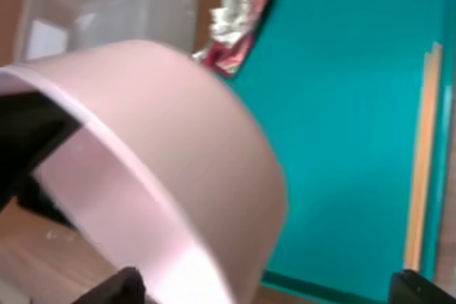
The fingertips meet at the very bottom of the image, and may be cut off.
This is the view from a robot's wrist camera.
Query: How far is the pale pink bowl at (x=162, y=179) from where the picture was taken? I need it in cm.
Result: 9.4
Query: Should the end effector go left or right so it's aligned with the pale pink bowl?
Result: left
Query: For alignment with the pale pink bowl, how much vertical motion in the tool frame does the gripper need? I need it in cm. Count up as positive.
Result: +2.5
